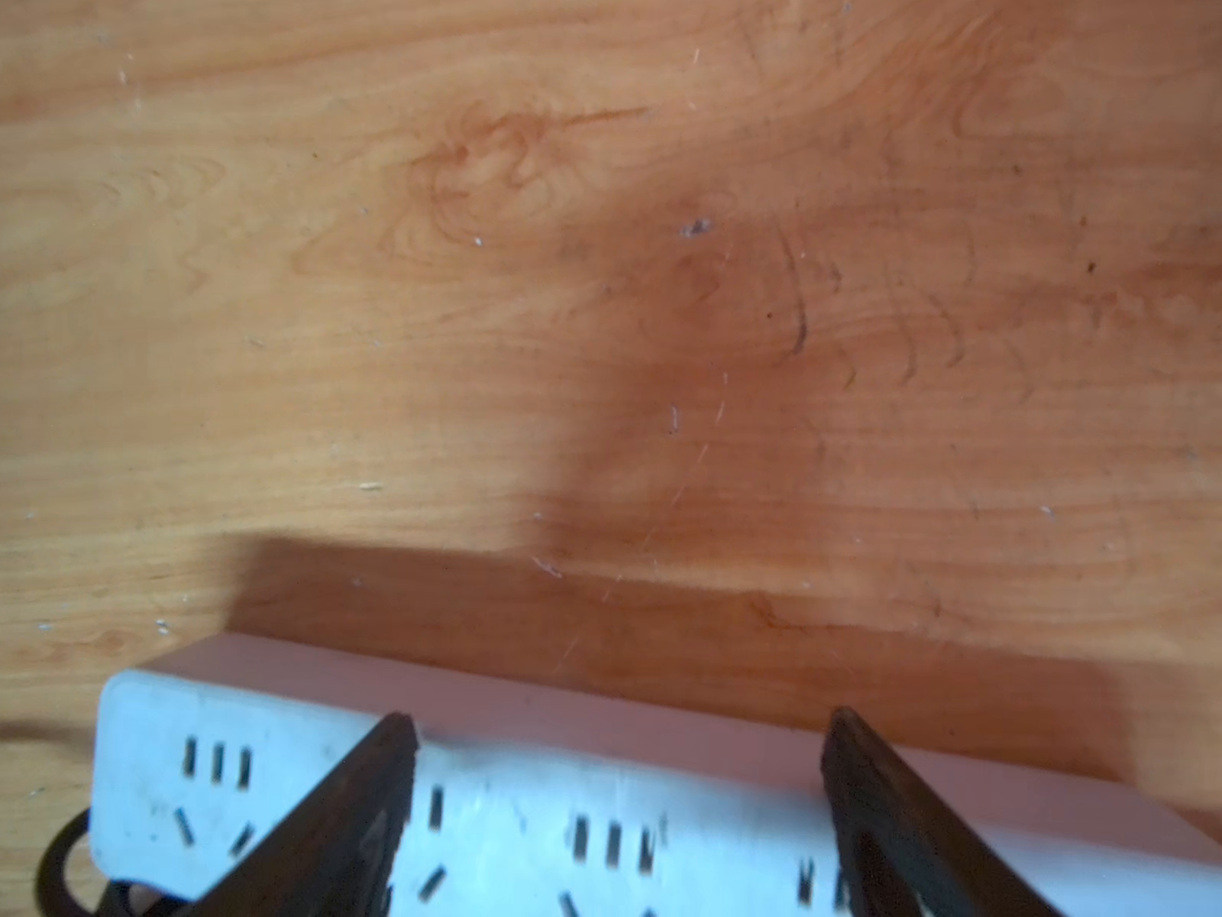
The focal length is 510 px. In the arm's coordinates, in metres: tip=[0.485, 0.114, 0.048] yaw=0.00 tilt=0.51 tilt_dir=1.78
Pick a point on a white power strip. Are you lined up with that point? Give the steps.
White power strip: pixel (593, 807)
Going straight down, the gripper lands at: (638, 673)
Gap right in the picture ≈ -0.006 m
Gap up in the picture ≈ -0.012 m
Picture right, in the arm's axes = (cos(yaw), sin(yaw)) = (cos(0.00), sin(0.00)) = (1.000, 0.000)
Picture up, in the arm's axes = (-sin(yaw), cos(yaw)) = (0.000, 1.000)
Move = gap right × picture right + gap up × picture up = -0.006 × (1.000, 0.000) + (-0.012) × (0.000, 1.000) = (-0.006, -0.012) m
Target = tip + move = (0.485, 0.114) + (-0.006, -0.012) = (0.479, 0.102) m
Distance to move = √((-0.006)² + (-0.012)²) = 0.013 m
Lined up (within 0.02 m)? 0.013 < 0.02, so yes
